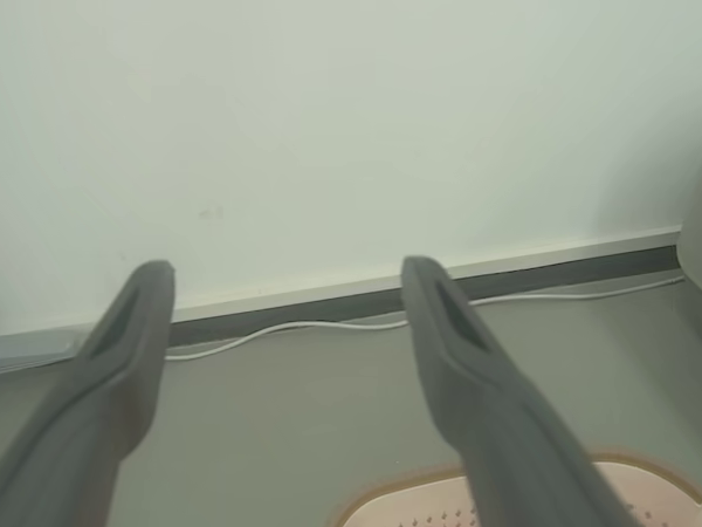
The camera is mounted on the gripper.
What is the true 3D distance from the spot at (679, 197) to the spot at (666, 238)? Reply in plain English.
65 mm
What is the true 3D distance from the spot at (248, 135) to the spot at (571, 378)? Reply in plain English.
508 mm
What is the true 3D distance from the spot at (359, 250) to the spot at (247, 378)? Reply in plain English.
239 mm
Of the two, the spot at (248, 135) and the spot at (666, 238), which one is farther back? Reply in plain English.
The spot at (666, 238), by depth.
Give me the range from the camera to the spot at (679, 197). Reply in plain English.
I'd say 853 mm.
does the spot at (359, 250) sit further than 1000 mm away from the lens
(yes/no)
No.
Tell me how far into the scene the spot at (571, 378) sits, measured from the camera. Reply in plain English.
Somewhere near 755 mm.
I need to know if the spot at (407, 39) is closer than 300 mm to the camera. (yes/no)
No.
